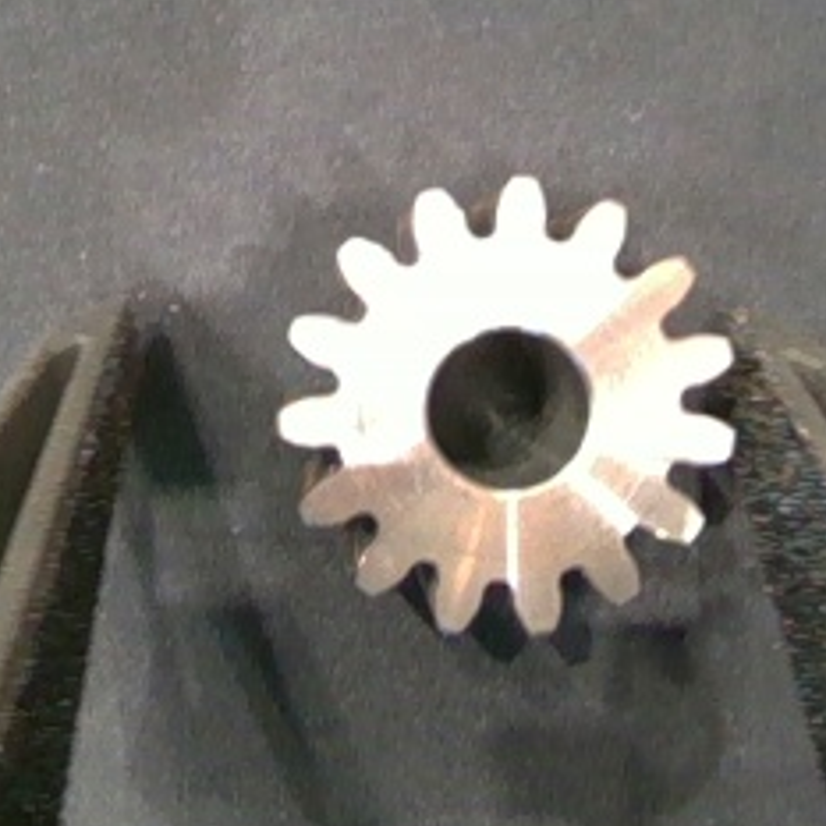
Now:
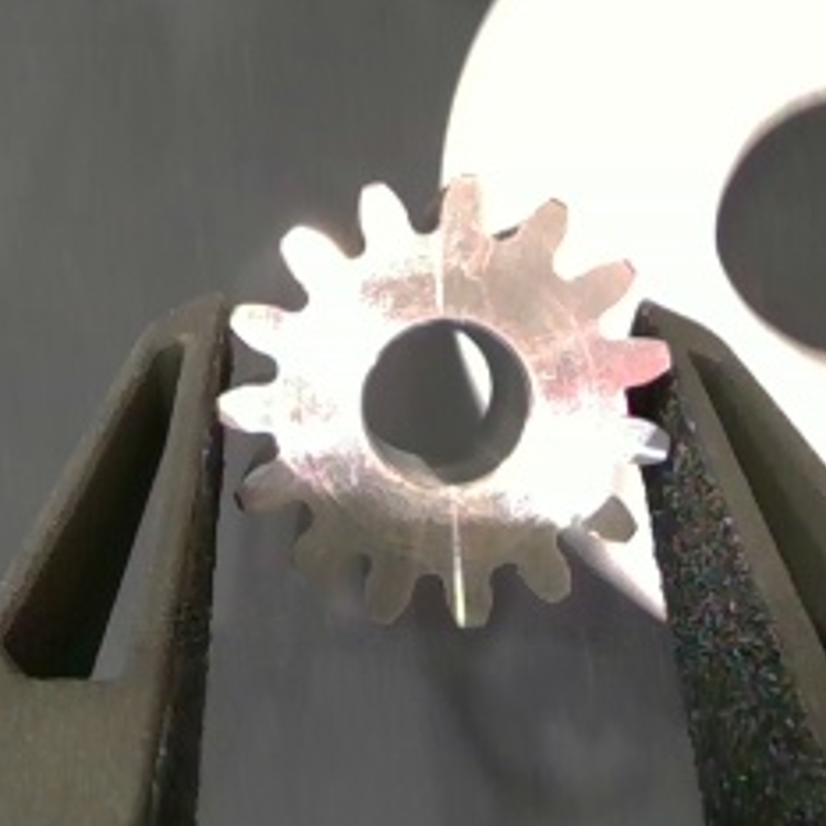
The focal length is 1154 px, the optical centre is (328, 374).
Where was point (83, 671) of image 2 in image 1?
on the gripper
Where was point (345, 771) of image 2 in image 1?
[578, 55]
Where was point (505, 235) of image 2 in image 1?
moved
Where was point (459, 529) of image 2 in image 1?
moved
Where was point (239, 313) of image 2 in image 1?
moved
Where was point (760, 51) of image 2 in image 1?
out of view
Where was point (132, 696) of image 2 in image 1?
on the gripper
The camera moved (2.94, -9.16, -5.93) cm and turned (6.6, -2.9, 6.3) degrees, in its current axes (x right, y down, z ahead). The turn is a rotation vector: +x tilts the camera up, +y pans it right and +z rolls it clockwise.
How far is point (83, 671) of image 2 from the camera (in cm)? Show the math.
In image 1: it moves with the camera, so can't triangulate
Estimated depth ~ 8.7 cm
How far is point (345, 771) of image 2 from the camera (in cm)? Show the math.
In image 1: (578, 55)
Lens distortion: small
Without the rotation = (578, 55) rotated by (-6.6, 2.9, -6.3) degrees = (603, 163)
Parallax in y = 163 - 771 = -608 px
Pixels from centre = 163 - 374 = -211 px
Depth = (focal length * move down - pixels from centre * move ahead) / parallax = (1154 * (-9.16) - (-211) * (-5.93)) / (-608) = (-10570.64 - 1251.23) / (-608) = -11821.87 / (-608) = 19.4 cm
